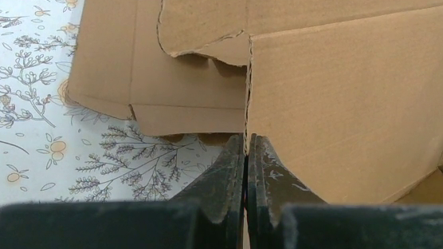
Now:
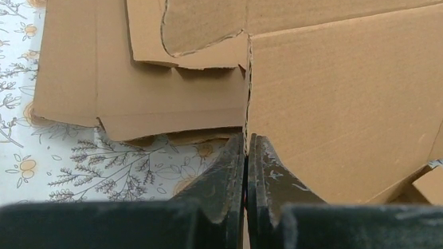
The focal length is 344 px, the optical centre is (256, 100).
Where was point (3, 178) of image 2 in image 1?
[34, 157]
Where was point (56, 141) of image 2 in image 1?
[87, 124]
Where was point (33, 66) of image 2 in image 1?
[71, 41]
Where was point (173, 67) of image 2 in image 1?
[209, 58]
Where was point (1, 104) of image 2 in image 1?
[38, 78]
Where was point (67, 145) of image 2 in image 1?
[97, 130]
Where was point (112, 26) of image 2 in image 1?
[153, 6]
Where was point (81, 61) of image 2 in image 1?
[119, 41]
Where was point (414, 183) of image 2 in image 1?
out of view
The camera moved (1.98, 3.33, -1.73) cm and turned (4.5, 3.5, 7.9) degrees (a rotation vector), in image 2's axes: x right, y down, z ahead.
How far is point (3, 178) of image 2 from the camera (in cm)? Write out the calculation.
In image 1: (34, 157)
Lens distortion: small
Corrected for the turn = (34, 157) rotated by (-4.5, -3.5, -7.9) degrees = (11, 222)
Parallax in y = 222 - 178 = 44 px
Pixels from centre = 222 - 100 = 122 px
Depth = (focal length × move down - pixels from centre × move ahead) / parallax = (344 × 3.33 - 122 × (-1.73)) / 44 = (1145.52 - (-211.06)) / 44 = 1356.58 / 44 = 30.8 cm
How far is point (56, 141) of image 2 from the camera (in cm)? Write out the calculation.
In image 1: (87, 124)
Lens distortion: small
Corrected for the turn = (87, 124) rotated by (-4.5, -3.5, -7.9) degrees = (65, 178)
Parallax in y = 178 - 141 = 37 px
Pixels from centre = 178 - 100 = 78 px
Depth = (focal length × move down - pixels from centre × move ahead) / parallax = (344 × 3.33 - 78 × (-1.73)) / 37 = (1145.52 - (-134.94)) / 37 = 1280.46 / 37 = 34.6 cm
